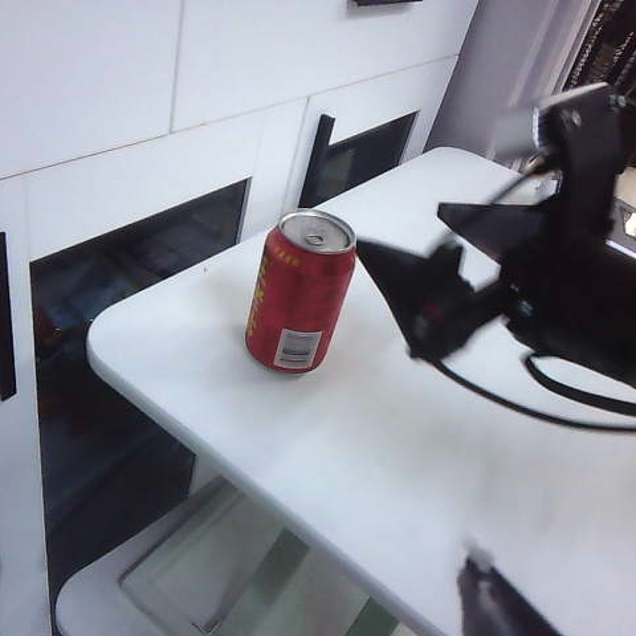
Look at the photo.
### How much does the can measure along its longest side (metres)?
0.121 meters.

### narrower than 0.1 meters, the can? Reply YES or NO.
YES.

